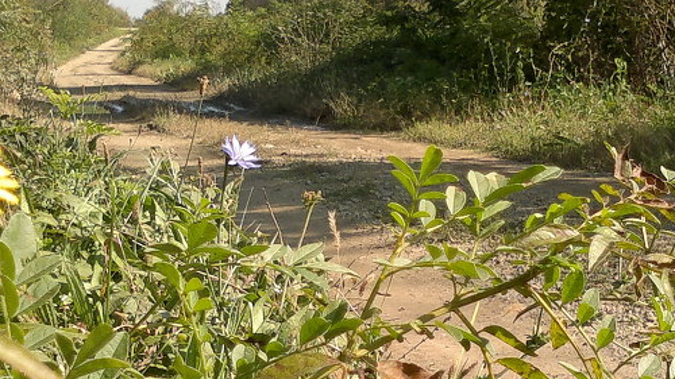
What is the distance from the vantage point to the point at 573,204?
1.46m

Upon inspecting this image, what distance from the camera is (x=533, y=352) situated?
4.78ft

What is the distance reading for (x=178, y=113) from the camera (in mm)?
13192

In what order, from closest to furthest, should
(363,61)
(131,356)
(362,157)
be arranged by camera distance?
(131,356)
(362,157)
(363,61)

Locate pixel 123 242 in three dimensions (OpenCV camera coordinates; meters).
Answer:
(-0.53, 0.13, 2.73)

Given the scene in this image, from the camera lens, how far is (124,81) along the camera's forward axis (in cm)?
2348

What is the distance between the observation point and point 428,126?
1197 cm

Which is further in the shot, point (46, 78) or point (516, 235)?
point (46, 78)

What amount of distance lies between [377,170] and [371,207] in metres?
1.80

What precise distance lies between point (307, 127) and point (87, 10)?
2657cm

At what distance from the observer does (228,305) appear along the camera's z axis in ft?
7.78

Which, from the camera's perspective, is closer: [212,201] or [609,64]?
[212,201]

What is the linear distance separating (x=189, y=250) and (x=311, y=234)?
14.2ft

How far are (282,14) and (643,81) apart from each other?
34.3 ft

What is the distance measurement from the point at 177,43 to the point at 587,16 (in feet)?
53.1

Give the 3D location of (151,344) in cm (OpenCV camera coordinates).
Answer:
(-36, 31, 216)

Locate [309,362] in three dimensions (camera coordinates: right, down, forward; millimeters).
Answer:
(-25, 163, 1021)

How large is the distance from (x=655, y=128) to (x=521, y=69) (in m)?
3.50

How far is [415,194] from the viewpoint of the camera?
145 cm

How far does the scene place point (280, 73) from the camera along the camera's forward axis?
56.3 feet

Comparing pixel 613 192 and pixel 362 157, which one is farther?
pixel 362 157

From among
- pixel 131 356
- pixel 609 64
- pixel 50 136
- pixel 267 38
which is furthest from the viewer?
pixel 267 38

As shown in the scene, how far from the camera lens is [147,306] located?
91.4 inches
